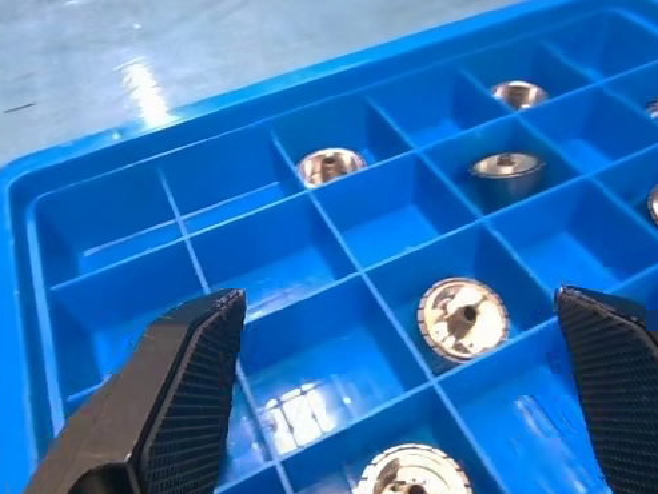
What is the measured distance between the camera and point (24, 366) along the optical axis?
16.6 centimetres

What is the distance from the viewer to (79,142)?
228 millimetres

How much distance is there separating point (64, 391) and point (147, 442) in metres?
0.132

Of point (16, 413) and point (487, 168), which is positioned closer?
point (16, 413)

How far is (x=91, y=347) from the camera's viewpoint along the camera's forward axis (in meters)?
0.220

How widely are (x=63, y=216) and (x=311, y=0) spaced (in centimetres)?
29.4

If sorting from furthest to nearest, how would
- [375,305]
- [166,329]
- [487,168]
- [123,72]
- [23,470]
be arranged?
[123,72]
[487,168]
[375,305]
[23,470]
[166,329]

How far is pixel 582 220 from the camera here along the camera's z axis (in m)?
0.241

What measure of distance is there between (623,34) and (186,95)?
0.895 feet

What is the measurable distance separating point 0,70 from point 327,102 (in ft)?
0.912

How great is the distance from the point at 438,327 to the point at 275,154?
117 millimetres

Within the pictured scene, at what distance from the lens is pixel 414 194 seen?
26.0cm

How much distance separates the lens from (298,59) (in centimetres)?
37.8

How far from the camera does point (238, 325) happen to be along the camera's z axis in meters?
0.104

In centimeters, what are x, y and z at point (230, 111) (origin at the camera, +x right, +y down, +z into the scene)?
(-4.5, -6.2, 24.1)

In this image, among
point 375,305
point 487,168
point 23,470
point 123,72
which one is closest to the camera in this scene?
point 23,470

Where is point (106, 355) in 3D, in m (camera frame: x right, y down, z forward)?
(-0.094, 0.046, 0.222)

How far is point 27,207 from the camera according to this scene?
222mm

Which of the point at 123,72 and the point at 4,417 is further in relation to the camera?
the point at 123,72

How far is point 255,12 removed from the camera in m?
0.423

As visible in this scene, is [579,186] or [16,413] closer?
[16,413]

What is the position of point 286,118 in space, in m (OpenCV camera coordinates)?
(-0.021, -0.063, 0.257)
